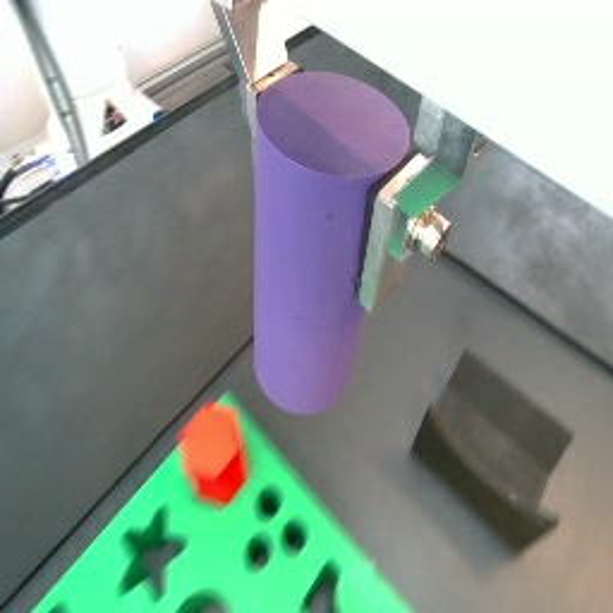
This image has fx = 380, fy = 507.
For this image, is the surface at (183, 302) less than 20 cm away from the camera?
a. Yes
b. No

b

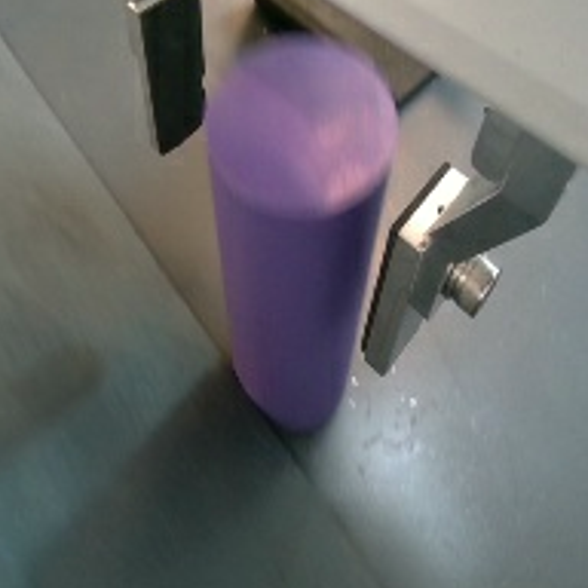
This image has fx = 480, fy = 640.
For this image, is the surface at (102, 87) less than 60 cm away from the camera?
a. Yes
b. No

a

